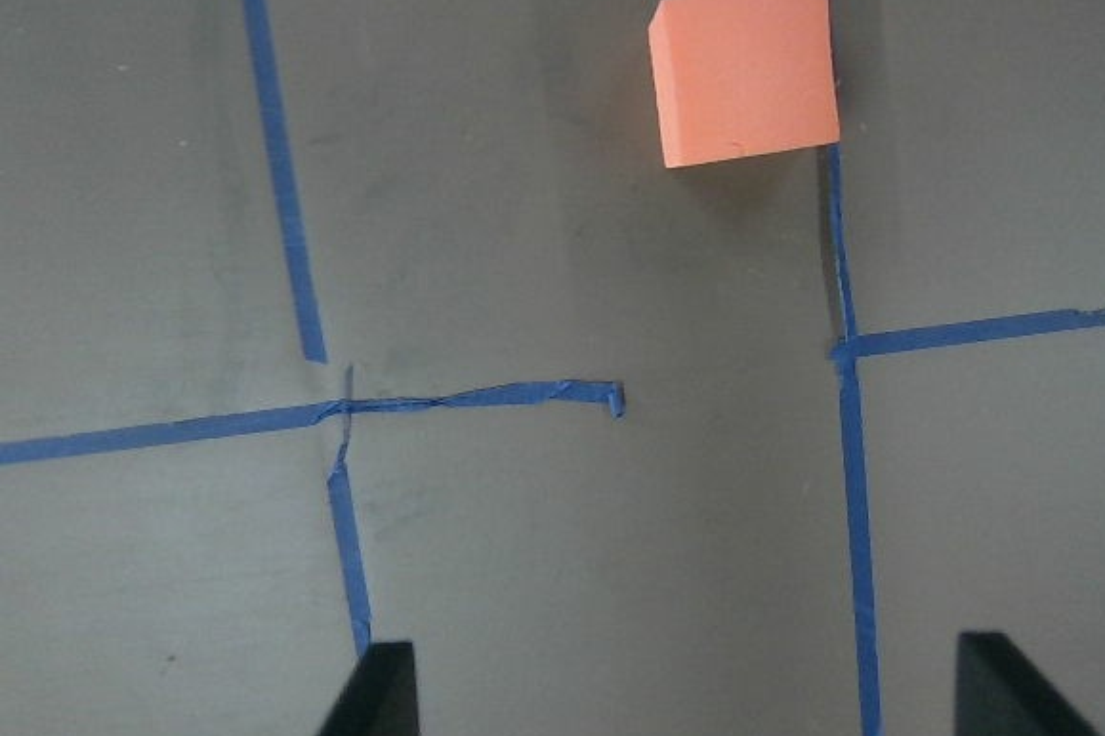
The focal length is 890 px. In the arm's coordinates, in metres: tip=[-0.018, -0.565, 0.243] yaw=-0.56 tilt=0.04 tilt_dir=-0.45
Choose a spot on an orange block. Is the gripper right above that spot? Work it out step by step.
Orange block: at (745, 82)
Spot straight below the gripper: (626, 411)
Offset right in the image ≈ 0.045 m
Offset up in the image ≈ 0.134 m
Image right, in the arm's axes = (cos(yaw), sin(yaw)) = (cos(-0.56), sin(-0.56)) = (0.847, -0.531)
Image up, in the arm's axes = (-sin(yaw), cos(yaw)) = (0.531, 0.847)
Move = offset right × image right + offset up × image up = 0.045 × (0.847, -0.531) + 0.134 × (0.531, 0.847) = (0.109, 0.090) m
Target = tip + move = (-0.018, -0.565) + (0.109, 0.090) = (0.091, -0.475) m
Length of the move = √(0.109² + 0.090²) = 0.141 m
Lined up (within 0.02 m)? 0.141 ≥ 0.02, so no
